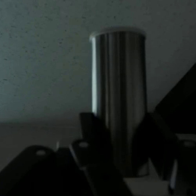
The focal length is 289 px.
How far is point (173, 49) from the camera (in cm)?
34.4
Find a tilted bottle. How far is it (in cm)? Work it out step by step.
Position in the image: (119, 74)
Edges: (91, 103), (146, 101)
Apparent size = √((146 - 91)² + (103 - 101)²) = 55 px
True size ≈ 3.0 cm
Depth = focal length × true size / apparent size = 289 × 3.0 / 55 = 15.8 cm
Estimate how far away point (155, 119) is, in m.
0.153
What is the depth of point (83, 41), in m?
0.333
